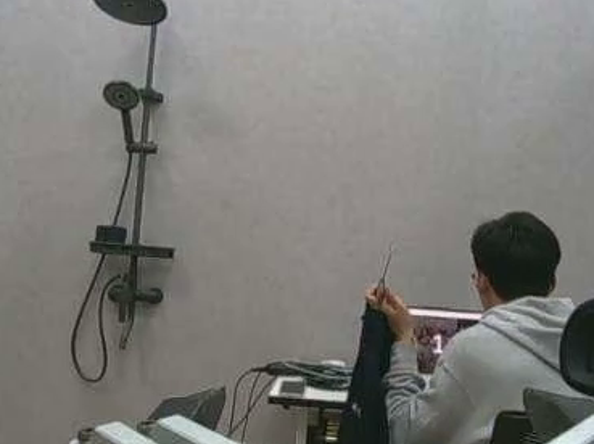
**Question:** How far is the surface at (469,304) from me, looking through this camera (meters)? Just the number.
**Answer:** 2.2

**Question:** How far is the surface at (356,143) from me, looking through this camera (meters)? Just the number.
**Answer:** 2.3

**Question:** How far is the surface at (591,192) from me, looking through this camera (meters)? Just the number.
**Answer:** 2.2

**Question:** How far is the surface at (393,172) from me, looking through this camera (meters)? Just the number.
**Answer:** 2.3

**Question:** How far is the surface at (517,79) from me, looking through this camera (meters)? Just the number.
**Answer:** 2.3

